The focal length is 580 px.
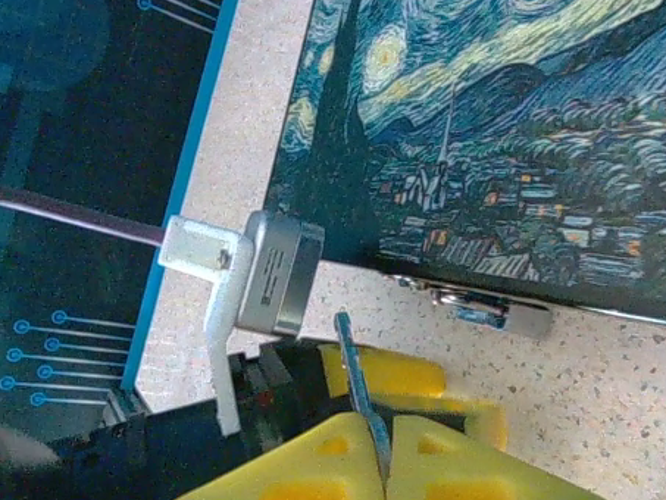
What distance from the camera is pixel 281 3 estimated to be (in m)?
0.60

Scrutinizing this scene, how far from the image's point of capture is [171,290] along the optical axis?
699 millimetres

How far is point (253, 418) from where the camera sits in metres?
0.20

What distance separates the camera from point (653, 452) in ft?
0.65

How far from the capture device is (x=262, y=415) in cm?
20.7

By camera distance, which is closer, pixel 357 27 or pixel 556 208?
pixel 556 208

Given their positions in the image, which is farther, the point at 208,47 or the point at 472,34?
the point at 208,47

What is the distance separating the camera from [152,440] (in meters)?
0.21

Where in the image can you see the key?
(353,358)

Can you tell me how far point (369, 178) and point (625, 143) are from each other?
4.42 inches

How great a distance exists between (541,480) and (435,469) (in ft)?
0.04

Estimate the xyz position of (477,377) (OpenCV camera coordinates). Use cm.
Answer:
(6.9, 6.1, 27.4)

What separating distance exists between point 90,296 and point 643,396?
740mm

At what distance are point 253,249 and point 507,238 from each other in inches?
3.38

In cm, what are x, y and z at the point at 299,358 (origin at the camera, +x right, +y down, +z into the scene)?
(-1.5, 4.7, 25.7)

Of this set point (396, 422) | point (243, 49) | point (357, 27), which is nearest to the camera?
point (396, 422)

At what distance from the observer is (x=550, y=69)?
0.16 meters

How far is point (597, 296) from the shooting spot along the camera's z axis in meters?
0.14
